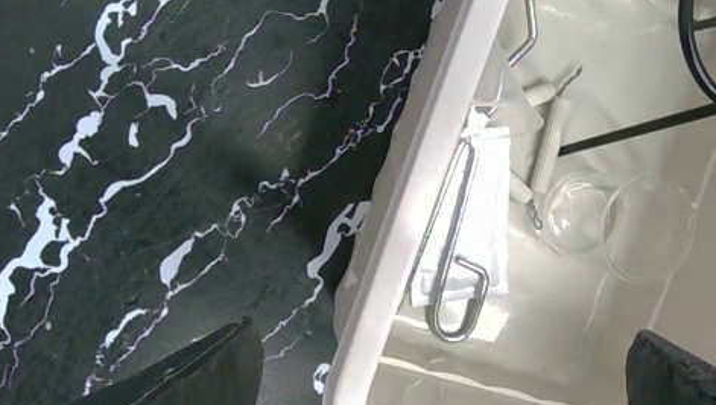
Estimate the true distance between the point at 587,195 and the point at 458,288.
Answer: Roughly 0.10 m in a straight line.
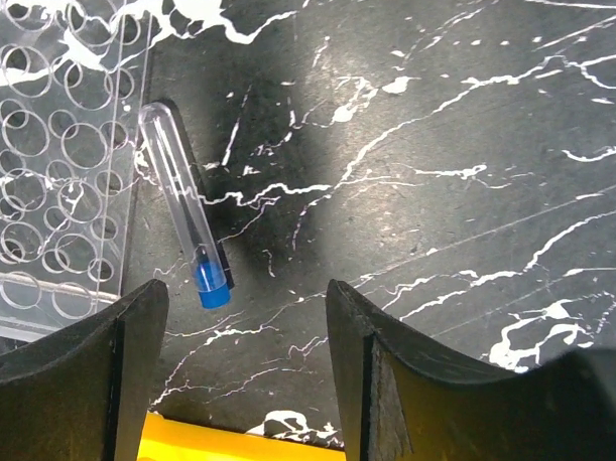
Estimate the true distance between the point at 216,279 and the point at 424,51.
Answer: Roughly 0.12 m in a straight line.
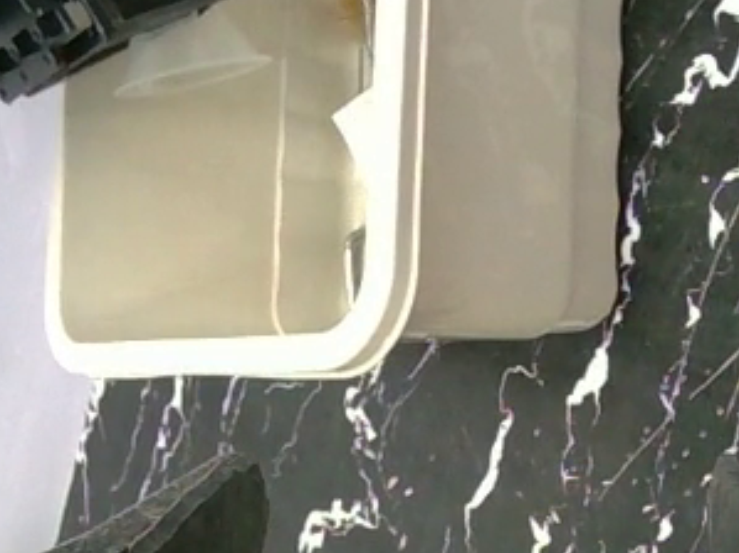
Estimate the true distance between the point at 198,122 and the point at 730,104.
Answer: Roughly 0.24 m in a straight line.
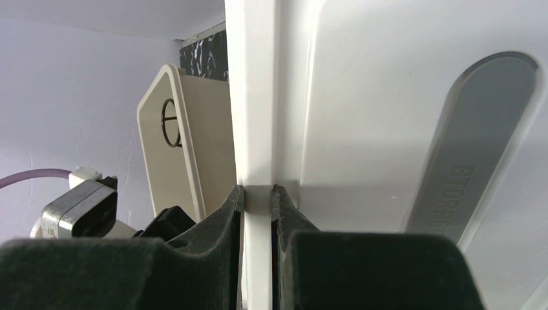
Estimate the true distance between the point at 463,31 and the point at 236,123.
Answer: Roughly 0.10 m in a straight line.
